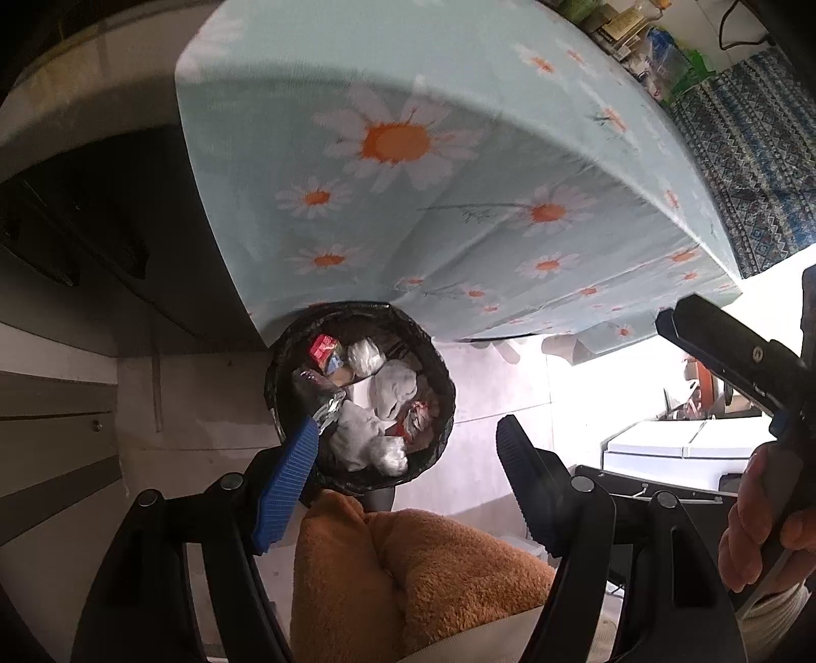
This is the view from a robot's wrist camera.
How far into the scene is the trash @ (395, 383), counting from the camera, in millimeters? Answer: Approx. 456 mm
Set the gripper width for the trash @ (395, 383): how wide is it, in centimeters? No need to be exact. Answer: Approx. 8 cm
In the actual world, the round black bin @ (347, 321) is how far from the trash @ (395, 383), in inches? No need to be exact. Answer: Approx. 5 in
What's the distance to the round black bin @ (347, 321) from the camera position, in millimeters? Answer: Approx. 416 mm
